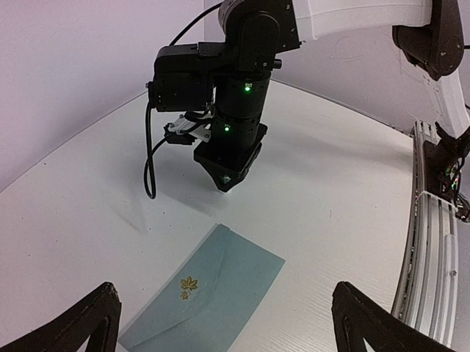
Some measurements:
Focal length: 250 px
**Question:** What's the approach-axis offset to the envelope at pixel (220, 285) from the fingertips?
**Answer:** Something like 146 millimetres.

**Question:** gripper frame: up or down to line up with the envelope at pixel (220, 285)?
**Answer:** You'd move down.

